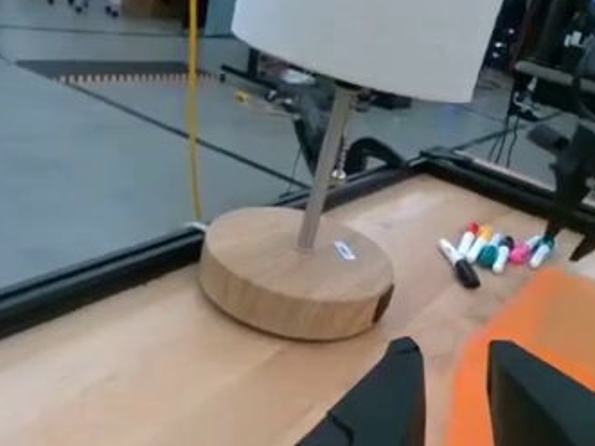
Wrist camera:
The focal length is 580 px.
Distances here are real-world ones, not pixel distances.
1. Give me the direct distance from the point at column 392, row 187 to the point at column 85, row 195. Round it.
Roughly 193 centimeters
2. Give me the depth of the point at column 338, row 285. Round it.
Roughly 40 centimeters
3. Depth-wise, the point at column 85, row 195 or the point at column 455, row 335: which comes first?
The point at column 455, row 335
